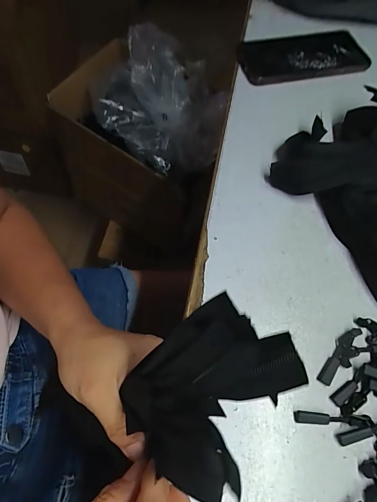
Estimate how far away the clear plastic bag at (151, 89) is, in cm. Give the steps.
Edges: (98, 86), (212, 162)
Physical size ~ 25.7 cm
Size in pixels = sqrt((212 - 98)**2 + (162 - 86)**2) = 137 px
Focal length ~ 320 px
Depth = focal length * physical size / size in pixels = 320 * 25.7 / 137 = 60.0 cm
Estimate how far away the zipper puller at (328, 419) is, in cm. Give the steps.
Edges: (293, 416), (373, 422)
Physical size ~ 6.1 cm
Size in pixels = sqrt((373 - 293)**2 + (422 - 416)**2) = 80 px
Depth = focal length * physical size / size in pixels = 320 * 6.1 / 80 = 24.4 cm
